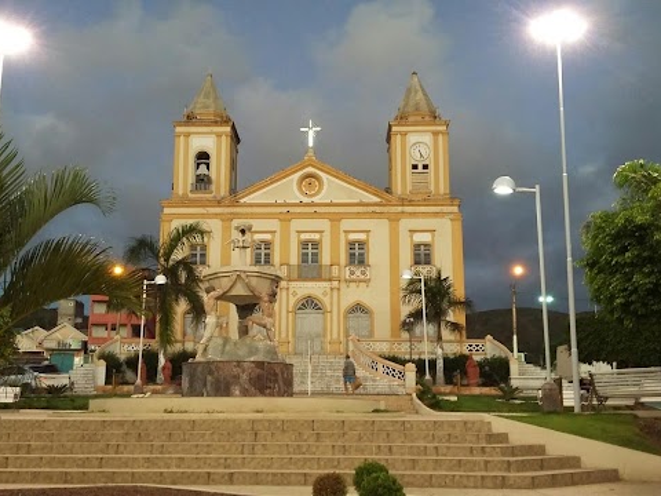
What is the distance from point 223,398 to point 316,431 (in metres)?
3.66

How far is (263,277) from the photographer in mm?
16691

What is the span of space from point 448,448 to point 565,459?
1.51m

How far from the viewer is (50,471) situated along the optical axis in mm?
9325

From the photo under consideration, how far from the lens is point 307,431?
10.9 m

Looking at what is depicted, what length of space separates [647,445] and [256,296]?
8.09 metres

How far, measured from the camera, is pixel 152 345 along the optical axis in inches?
1501

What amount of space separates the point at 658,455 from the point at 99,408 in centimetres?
932

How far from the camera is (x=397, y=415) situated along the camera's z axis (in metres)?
13.9

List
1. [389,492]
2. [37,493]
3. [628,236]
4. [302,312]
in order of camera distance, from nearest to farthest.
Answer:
1. [389,492]
2. [37,493]
3. [628,236]
4. [302,312]

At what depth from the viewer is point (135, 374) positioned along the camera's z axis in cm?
3512

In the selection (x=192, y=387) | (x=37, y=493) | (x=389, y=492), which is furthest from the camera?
(x=192, y=387)

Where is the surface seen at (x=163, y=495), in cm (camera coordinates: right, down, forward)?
(-159, 234, 771)

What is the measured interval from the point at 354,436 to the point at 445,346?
2892 centimetres

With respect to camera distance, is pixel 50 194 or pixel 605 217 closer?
pixel 50 194

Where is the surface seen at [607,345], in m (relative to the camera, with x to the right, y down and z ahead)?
(15.14, 5.30, 44.96)

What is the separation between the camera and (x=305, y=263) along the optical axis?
42.8m

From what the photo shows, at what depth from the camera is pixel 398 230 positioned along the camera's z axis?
43.2m

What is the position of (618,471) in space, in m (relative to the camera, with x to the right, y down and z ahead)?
(3.69, 2.86, 10.54)

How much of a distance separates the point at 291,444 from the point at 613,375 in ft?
27.6

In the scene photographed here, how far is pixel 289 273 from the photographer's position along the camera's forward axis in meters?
42.3

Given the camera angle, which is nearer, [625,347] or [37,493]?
[37,493]

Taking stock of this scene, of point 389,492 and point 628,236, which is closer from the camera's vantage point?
point 389,492
